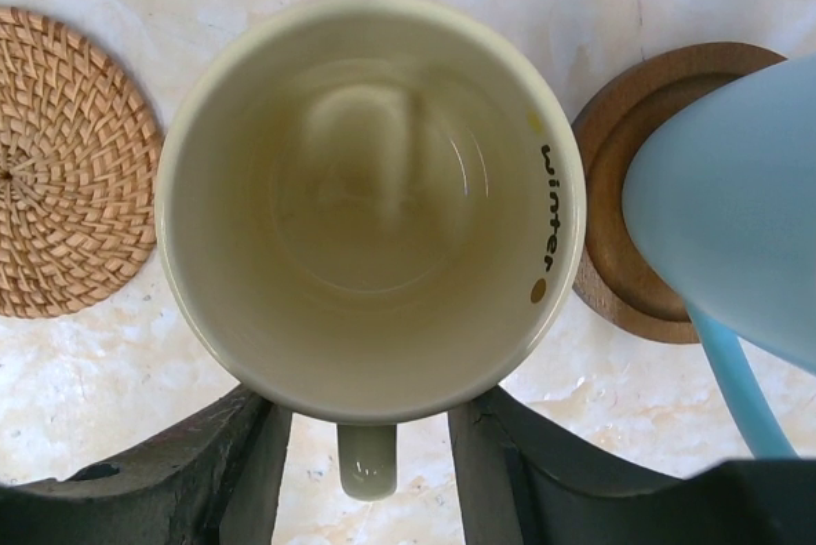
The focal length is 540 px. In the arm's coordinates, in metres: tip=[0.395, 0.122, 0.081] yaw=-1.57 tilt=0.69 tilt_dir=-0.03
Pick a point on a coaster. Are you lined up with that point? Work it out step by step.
Coaster: pixel (51, 137)
Spot straight below the gripper: (370, 363)
Error right in the picture: about -0.111 m
Error up in the picture: about 0.064 m
Picture right, in the arm's axes = (cos(yaw), sin(yaw)) = (cos(-1.57), sin(-1.57)) = (0.001, -1.000)
Picture up, in the arm's axes = (-sin(yaw), cos(yaw)) = (1.000, 0.001)
Move = error right * picture right + error up * picture up = -0.111 * (0.001, -1.000) + 0.064 * (1.000, 0.001) = (0.064, 0.111) m
Goal = tip + move = (0.395, 0.122) + (0.064, 0.111) = (0.459, 0.233) m
Length of the move = sqrt(0.064^2 + 0.111^2) = 0.128 m
Lined up (within 0.02 m)? 0.128 >= 0.02, so no
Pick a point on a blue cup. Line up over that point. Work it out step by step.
Blue cup: pixel (725, 185)
Spot straight below the gripper: (370, 363)
Error right in the picture: about 0.083 m
Error up in the picture: about 0.049 m
Picture right, in the arm's axes = (cos(yaw), sin(yaw)) = (cos(-1.57), sin(-1.57)) = (0.001, -1.000)
Picture up, in the arm's axes = (-sin(yaw), cos(yaw)) = (1.000, 0.001)
Move = error right * picture right + error up * picture up = 0.083 * (0.001, -1.000) + 0.049 * (1.000, 0.001) = (0.049, -0.083) m
Goal = tip + move = (0.395, 0.122) + (0.049, -0.083) = (0.444, 0.039) m
Length of the move = sqrt(0.049^2 + (-0.083)^2) = 0.096 m
Already lined up (within 0.02 m)? 0.096 >= 0.02, so no
